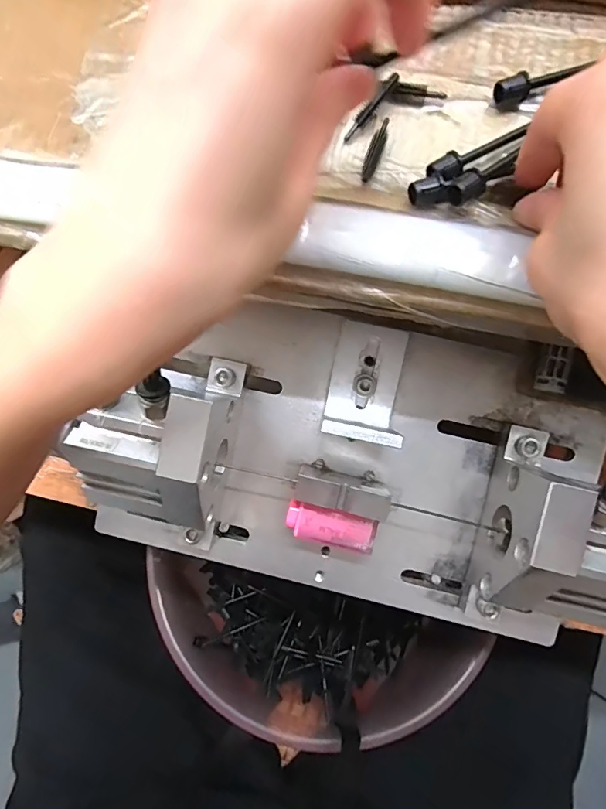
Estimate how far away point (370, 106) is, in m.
0.195
